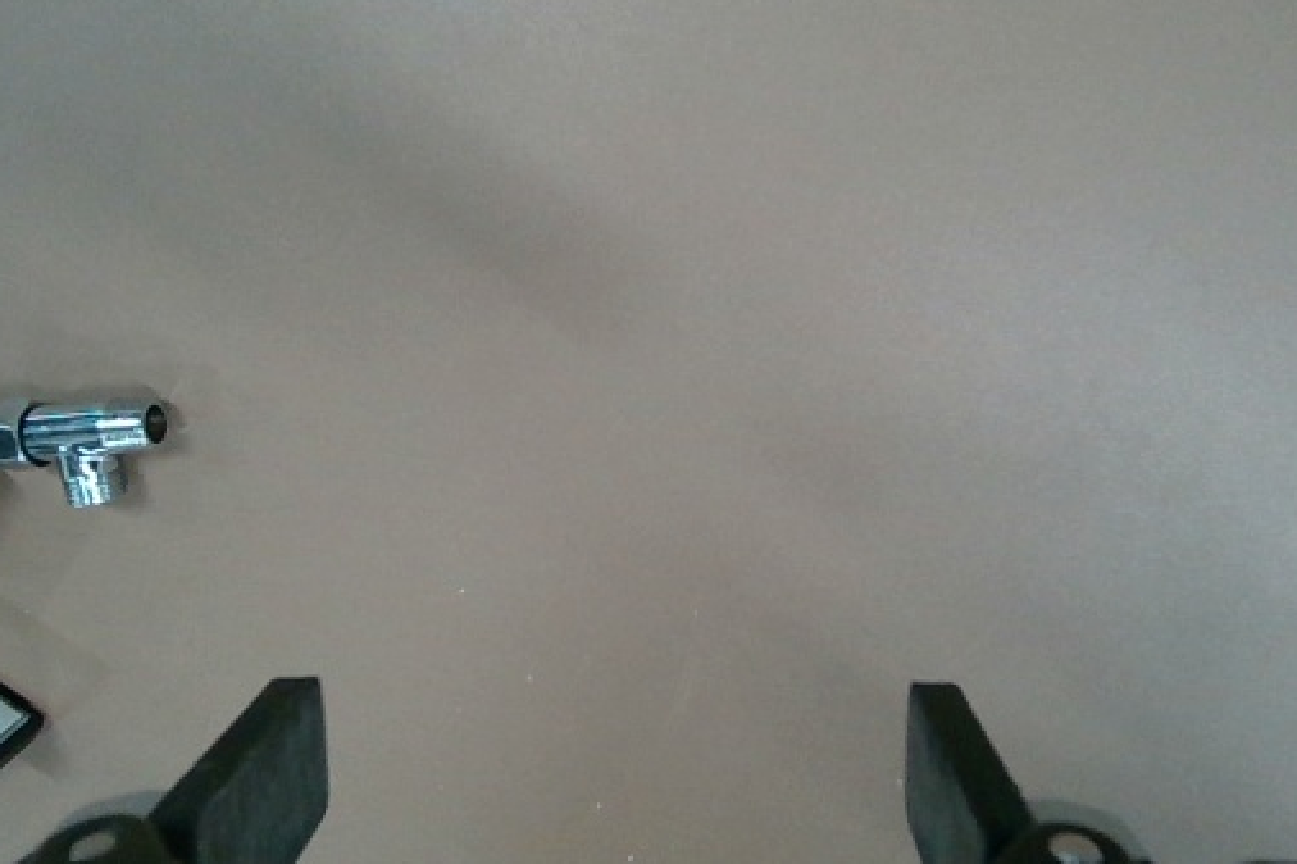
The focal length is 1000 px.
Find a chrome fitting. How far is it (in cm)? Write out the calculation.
Location: (85, 439)
Endpoints: (74, 506), (76, 403)
Size in the image = sqrt((76 - 74)^2 + (506 - 403)^2) = 103 px
Actual size: about 3.8 cm
Depth = focal length * actual size / size in the image = 1000 * 3.8 / 103 = 36.9 cm
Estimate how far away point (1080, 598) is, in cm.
35.8
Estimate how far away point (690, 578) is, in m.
0.366
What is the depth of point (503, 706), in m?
0.381
